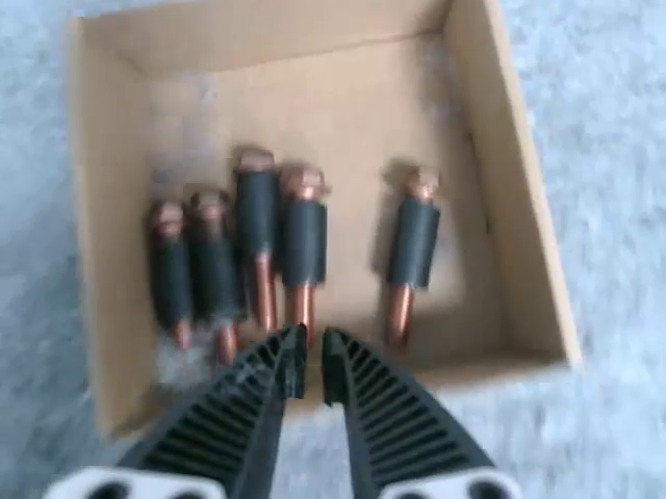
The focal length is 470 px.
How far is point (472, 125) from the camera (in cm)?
20.1
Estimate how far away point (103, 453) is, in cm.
19.7
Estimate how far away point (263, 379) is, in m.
0.10
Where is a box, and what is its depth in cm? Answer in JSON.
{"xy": [359, 88], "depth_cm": 21.4}
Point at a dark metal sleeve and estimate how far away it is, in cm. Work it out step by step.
Pixel: (414, 238)
Edges: (406, 285), (421, 202)
Size in the image = √((421 − 406)² + (285 − 202)²) = 84 px
True size ≈ 3.4 cm
Distance = focal length × true size / size in the image = 470 × 3.4 / 84 = 19.0 cm
